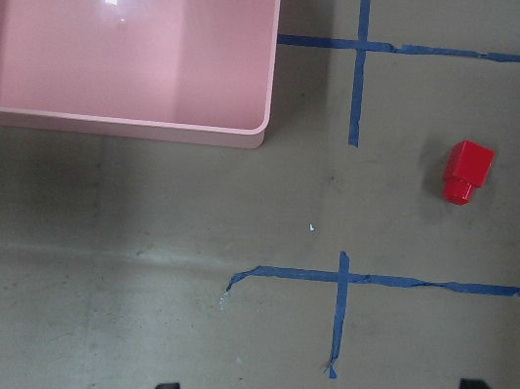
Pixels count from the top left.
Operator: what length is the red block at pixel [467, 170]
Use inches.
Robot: 2.4 in
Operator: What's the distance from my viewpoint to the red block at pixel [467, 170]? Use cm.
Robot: 43.0 cm
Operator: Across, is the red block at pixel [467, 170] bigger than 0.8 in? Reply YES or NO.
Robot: YES
